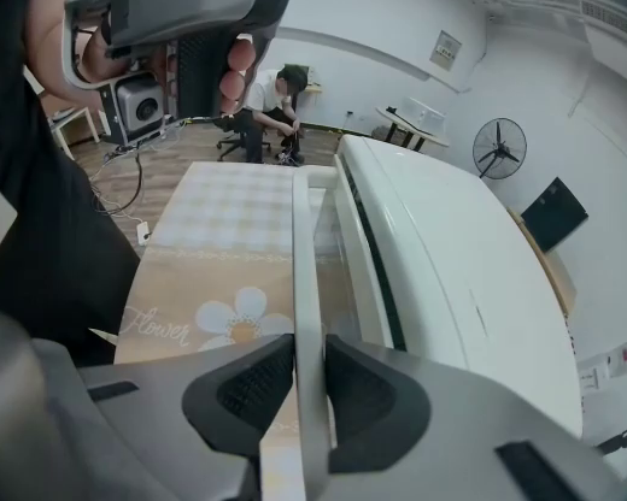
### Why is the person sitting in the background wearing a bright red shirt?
The person sitting in the background is wearing a white shirt, not a bright red one.

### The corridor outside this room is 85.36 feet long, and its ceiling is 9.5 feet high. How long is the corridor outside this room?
The corridor outside this room is 85.36 feet long.

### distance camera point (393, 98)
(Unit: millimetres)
2298 millimeters

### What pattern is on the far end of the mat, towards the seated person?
Pale checks

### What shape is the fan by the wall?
The fan is round.

